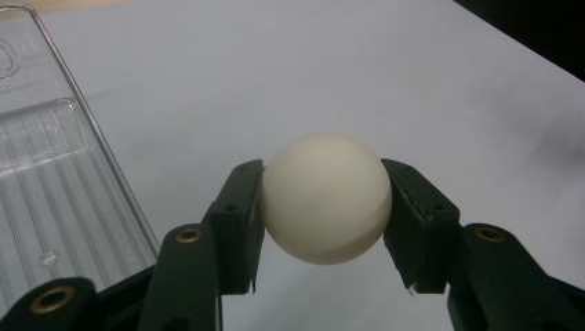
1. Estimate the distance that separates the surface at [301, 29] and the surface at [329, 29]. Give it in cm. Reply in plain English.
About 3.7 cm.
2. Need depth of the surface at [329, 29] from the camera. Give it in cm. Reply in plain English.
Approximately 35.9 cm.
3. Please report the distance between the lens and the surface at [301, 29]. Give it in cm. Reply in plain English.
It's 34.6 cm away.
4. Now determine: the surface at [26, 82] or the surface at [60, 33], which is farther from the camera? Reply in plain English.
The surface at [60, 33] is deeper.
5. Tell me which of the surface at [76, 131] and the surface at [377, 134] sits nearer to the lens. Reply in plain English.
The surface at [76, 131] is nearer the lens.
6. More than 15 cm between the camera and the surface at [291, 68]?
yes
